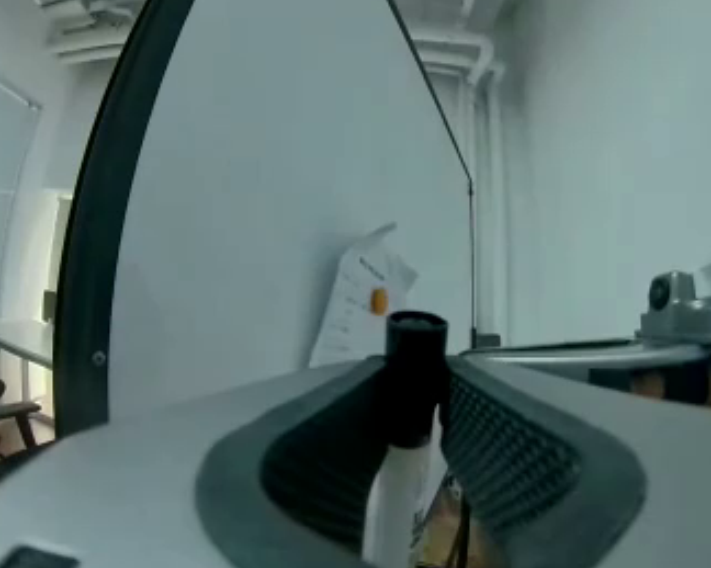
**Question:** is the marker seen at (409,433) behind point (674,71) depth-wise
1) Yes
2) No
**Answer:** 2

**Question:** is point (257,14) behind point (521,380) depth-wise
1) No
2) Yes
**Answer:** 2

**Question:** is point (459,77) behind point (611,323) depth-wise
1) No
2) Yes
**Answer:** 2

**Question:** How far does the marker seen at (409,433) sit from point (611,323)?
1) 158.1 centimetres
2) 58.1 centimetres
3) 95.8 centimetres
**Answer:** 1

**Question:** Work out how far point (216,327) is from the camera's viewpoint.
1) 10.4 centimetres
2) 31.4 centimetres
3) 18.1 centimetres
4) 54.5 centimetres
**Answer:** 3

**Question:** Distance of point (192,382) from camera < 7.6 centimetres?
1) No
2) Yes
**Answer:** 1

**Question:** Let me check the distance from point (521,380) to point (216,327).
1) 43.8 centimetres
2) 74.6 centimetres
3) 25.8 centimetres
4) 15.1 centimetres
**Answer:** 4

